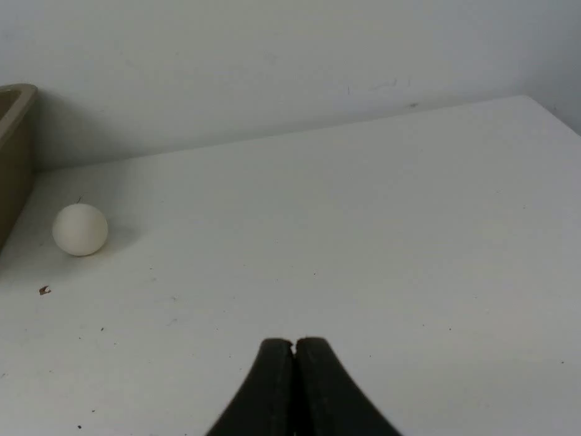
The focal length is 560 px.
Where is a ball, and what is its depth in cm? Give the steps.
Location: (79, 223)
Edges: (55, 217), (104, 241)
Span in the image = √((104 − 55)² + (241 − 217)²) = 55 px
Real span ≈ 3.8 cm
Distance = focal length × real span / span in the image = 560 × 3.8 / 55 = 38.7 cm
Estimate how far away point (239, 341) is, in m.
0.33
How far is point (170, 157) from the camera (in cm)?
53.2
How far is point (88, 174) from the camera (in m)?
0.52
